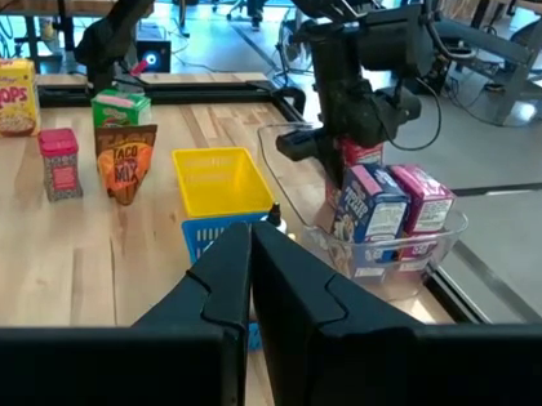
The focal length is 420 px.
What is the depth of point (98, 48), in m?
0.763
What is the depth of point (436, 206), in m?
0.432
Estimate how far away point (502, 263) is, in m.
1.786
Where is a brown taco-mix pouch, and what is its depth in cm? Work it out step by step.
Location: (124, 143)
Edge pixels: (99, 167), (150, 164)
Apparent size = √((150 - 99)² + (167 - 164)²) = 51 px
Actual size ≈ 6.8 cm
Depth = focal length · actual size / apparent size = 420 · 6.8 / 51 = 56.0 cm
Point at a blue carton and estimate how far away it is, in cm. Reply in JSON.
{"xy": [373, 200], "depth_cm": 41.9}
